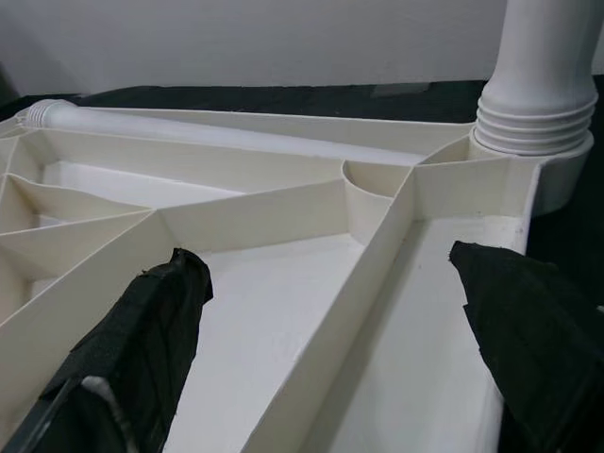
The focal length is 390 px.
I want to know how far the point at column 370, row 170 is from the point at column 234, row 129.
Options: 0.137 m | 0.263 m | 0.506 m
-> 0.137 m
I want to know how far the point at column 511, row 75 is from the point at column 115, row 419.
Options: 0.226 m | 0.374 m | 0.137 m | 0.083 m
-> 0.226 m
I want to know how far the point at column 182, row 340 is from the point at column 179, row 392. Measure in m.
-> 0.011 m
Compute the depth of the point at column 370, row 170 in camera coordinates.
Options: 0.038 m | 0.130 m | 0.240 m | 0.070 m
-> 0.240 m
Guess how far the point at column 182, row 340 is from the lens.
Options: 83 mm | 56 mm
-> 83 mm
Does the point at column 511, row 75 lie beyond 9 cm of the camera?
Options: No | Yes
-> Yes
